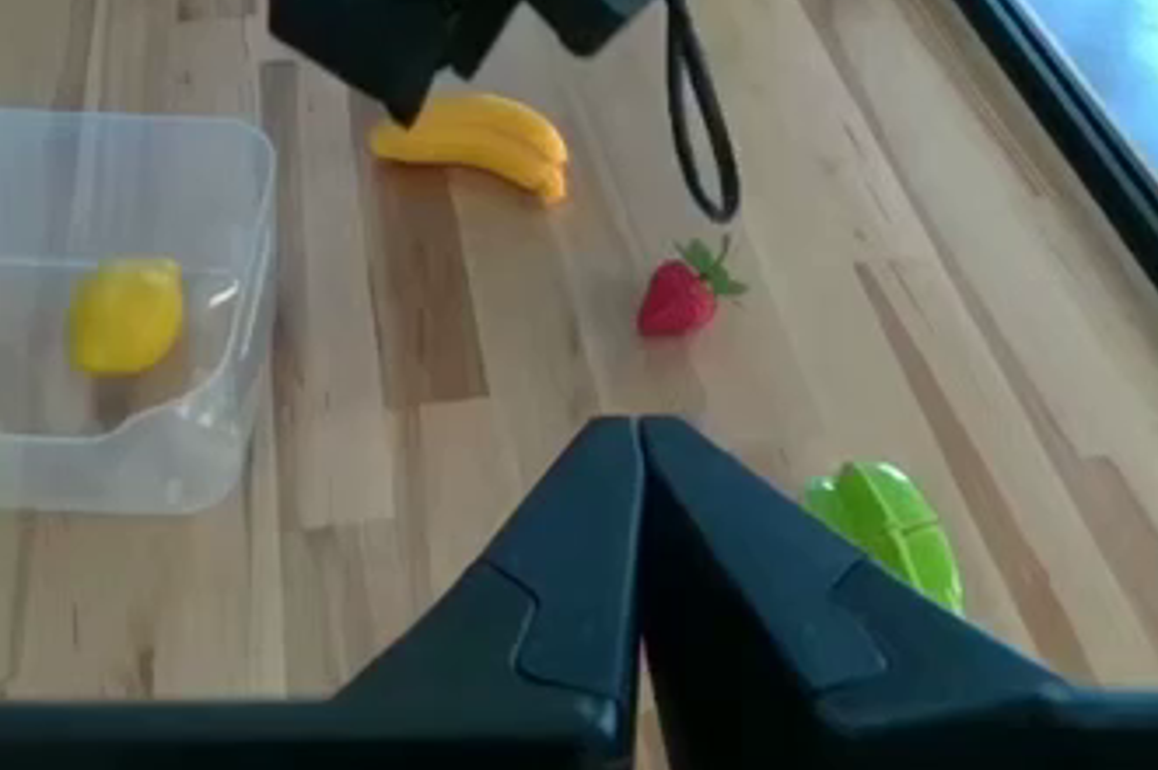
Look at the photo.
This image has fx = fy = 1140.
Query: After mirroring the image left-to-right, which would appear higher, the banana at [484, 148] or the lemon? Answer in JSON.
Result: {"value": "the banana"}
Query: If the lemon tows the banana behind it, which way is the pair heading in the image, left or right? Answer in JSON.
Result: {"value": "left"}
Query: Which side of the banana is the lemon on, right or left? Answer in JSON.
Result: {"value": "left"}
Query: Were the photo printed and hung upside down on a wall, which of the lemon or the banana would be seen nearer the floor? Answer in JSON.
Result: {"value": "the banana"}
